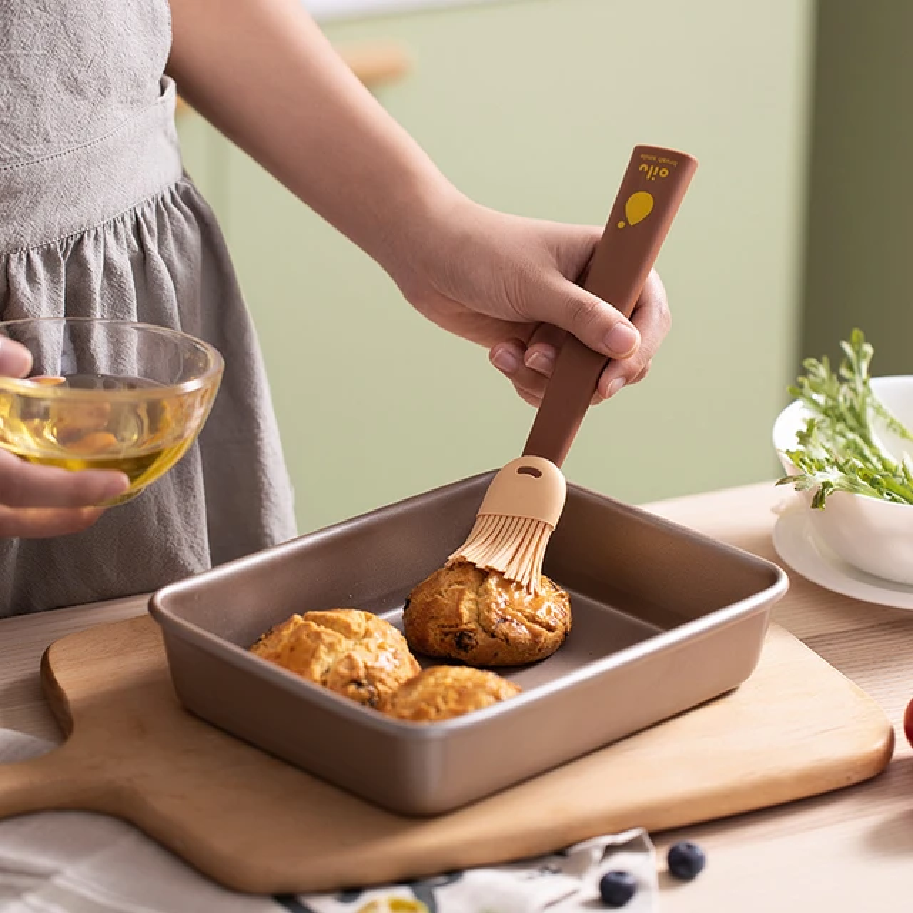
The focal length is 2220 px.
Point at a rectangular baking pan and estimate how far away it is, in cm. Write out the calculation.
Location: (565, 705)
Opposite edges: (171, 671), (766, 619)
Span in pixels = sqrt((766 - 171)^2 + (671 - 619)^2) = 597 px
Actual span: about 26.6 cm
Distance from the camera = focal length * actual span / span in pixels = 2220 * 26.6 / 597 = 98.9 cm
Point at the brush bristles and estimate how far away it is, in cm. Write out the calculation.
Location: (508, 547)
Opposite edges: (468, 538), (544, 555)
Span in pixels = sqrt((544 - 468)^2 + (555 - 538)^2) = 78 px
Actual span: about 3.7 cm
Distance from the camera = focal length * actual span / span in pixels = 2220 * 3.7 / 78 = 105.3 cm
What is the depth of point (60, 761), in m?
0.952
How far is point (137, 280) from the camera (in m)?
1.192
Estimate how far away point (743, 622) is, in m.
0.990
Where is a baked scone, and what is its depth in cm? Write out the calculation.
Location: (341, 652)
Opposite edges: (261, 636), (420, 669)
Span in pixels = sqrt((420 - 261)^2 + (669 - 636)^2) = 162 px
Actual span: about 7.1 cm
Distance from the camera = focal length * actual span / span in pixels = 2220 * 7.1 / 162 = 97.3 cm
